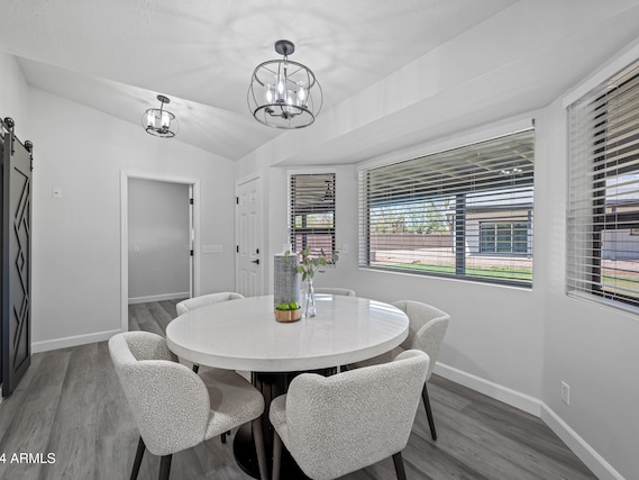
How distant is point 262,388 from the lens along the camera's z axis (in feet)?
5.77

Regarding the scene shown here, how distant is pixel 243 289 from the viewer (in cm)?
473

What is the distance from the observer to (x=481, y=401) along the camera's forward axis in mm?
2353

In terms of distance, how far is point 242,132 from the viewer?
3.84 m

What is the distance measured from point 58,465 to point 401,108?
2.81 meters

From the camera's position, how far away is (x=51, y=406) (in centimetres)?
244

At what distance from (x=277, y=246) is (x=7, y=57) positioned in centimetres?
286

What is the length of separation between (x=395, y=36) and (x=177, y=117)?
2.83m

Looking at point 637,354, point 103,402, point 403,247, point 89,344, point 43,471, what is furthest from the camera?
point 89,344

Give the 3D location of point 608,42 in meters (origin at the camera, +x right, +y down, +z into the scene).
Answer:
(1.27, -0.87, 1.41)

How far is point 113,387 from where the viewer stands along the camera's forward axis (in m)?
2.74

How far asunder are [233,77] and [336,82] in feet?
2.50

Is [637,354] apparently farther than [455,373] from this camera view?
No

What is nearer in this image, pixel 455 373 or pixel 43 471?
pixel 43 471

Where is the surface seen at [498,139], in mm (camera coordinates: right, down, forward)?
(1336, -746, 2432)

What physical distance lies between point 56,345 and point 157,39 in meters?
3.42

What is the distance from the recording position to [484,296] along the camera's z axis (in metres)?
2.49

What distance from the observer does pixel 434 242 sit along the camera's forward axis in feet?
9.79

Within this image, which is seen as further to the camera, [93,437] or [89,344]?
[89,344]

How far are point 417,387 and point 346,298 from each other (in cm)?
125

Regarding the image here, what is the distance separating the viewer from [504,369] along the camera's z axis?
92.9 inches

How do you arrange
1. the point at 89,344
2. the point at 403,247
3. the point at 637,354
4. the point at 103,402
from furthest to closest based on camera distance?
the point at 89,344
the point at 403,247
the point at 103,402
the point at 637,354

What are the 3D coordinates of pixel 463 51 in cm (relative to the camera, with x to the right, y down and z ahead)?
(79, -104, 180)
